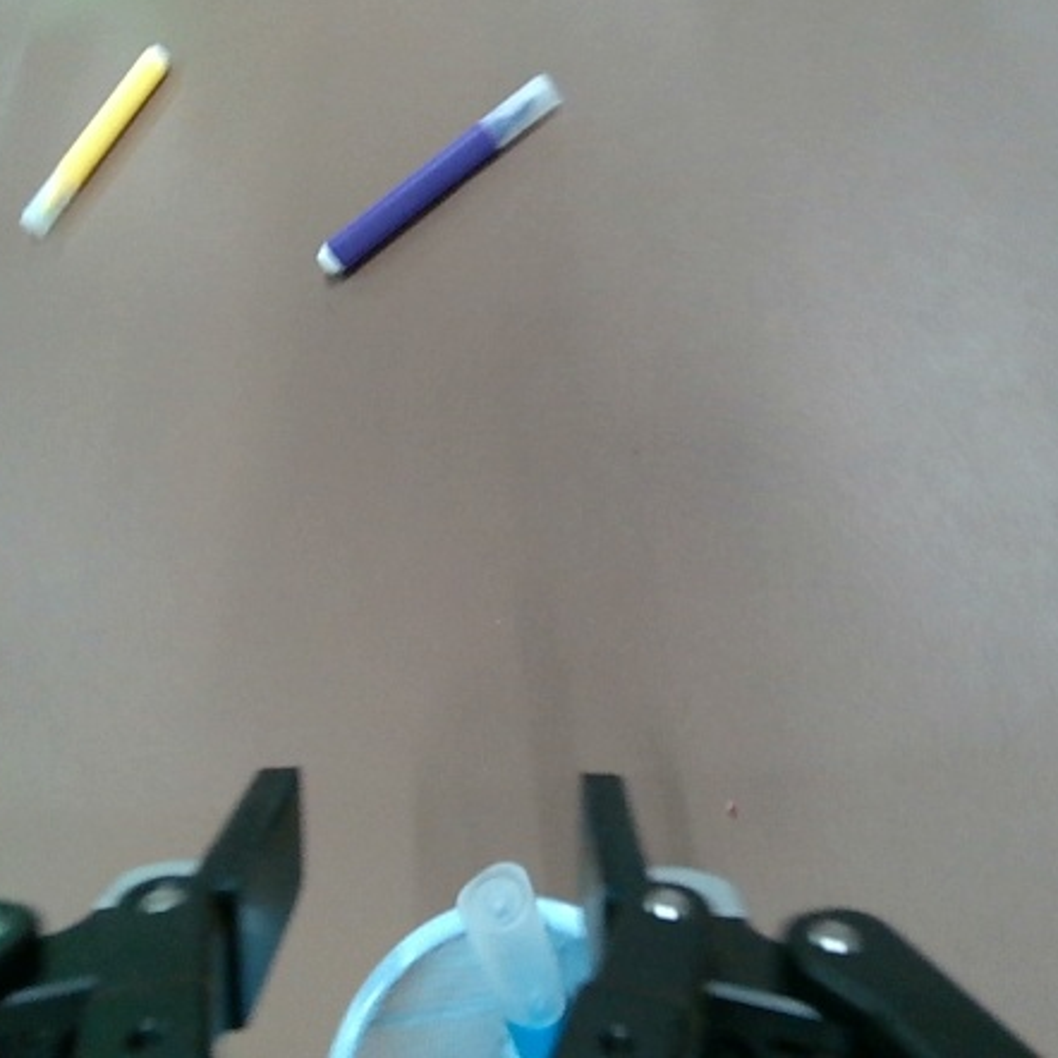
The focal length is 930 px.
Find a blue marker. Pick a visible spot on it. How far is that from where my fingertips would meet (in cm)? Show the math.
Where the fingertips would meet: at (445, 824), depth: about 16.4 cm
Blue marker: at (348, 250), depth: about 42.4 cm
Ahead = object depth - fingertip depth = 42.4 - 16.4 = 26.0 cm
Right of the fingertips: about -6.1 cm
Down from the fingertips: about -16.8 cm
Distance = sqrt(ahead^2 + right^2 + down^2) = sqrt(26.0^2 + (-6.1)^2 + (-16.8)^2) = 31.6 cm
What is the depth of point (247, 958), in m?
0.128
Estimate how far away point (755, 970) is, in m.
0.109
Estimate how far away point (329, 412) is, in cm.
40.2
